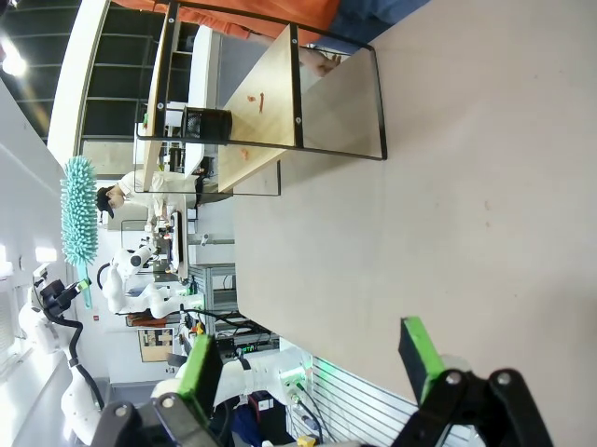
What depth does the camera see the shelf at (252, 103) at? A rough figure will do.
0.56 meters.
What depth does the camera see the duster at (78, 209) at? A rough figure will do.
0.71 meters.
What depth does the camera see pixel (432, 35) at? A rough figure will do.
0.40 meters.
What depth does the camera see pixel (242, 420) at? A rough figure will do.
2.04 meters.
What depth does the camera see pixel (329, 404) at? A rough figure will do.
0.90 meters.
